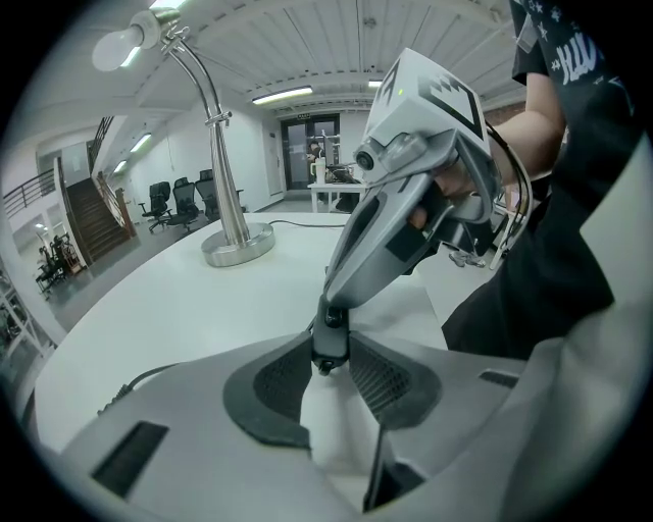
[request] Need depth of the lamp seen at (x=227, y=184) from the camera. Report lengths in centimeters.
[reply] roughly 22.7 cm
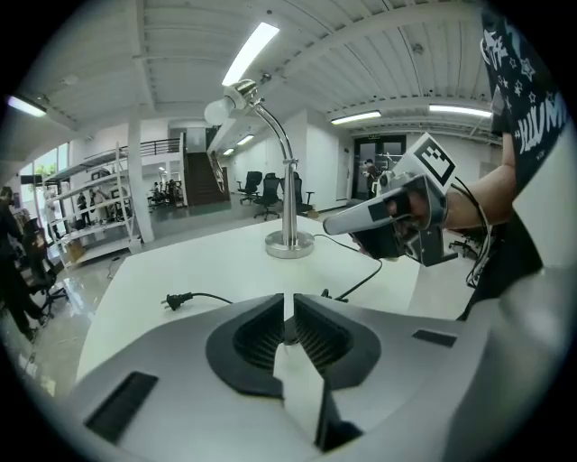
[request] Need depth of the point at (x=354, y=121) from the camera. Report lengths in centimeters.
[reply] roughly 298.9 cm
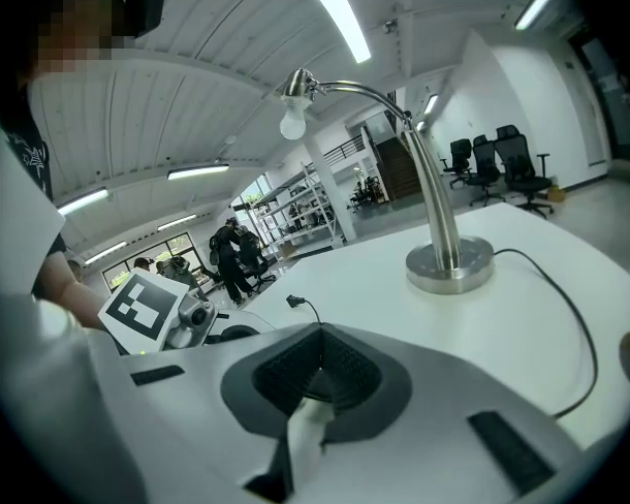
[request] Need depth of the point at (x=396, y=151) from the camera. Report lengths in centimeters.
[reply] roughly 352.5 cm
